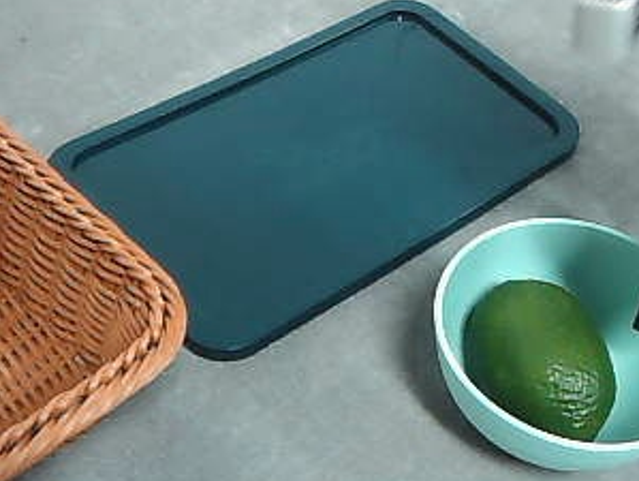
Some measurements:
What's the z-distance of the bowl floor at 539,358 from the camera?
approximately 15.8 inches
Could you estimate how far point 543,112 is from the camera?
approximately 22.3 inches
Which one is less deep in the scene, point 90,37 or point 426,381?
point 426,381
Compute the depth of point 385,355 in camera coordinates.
approximately 17.9 inches
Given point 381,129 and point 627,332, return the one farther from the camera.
point 381,129
